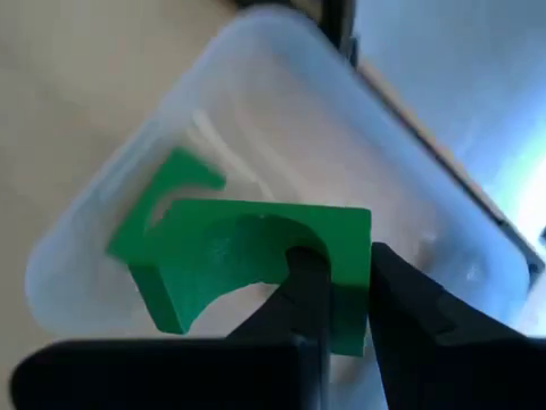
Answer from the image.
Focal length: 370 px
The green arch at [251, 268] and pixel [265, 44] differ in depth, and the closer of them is the green arch at [251, 268].
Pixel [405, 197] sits 24.7 cm from the camera.
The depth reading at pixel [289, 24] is 20.1 cm.
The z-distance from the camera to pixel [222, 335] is 23.5 cm.
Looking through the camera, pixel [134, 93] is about 20.2 cm away.
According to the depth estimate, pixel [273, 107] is 21.8 cm from the camera.
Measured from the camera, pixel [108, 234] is 20.7 cm away.
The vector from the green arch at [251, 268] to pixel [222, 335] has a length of 13.3 cm.
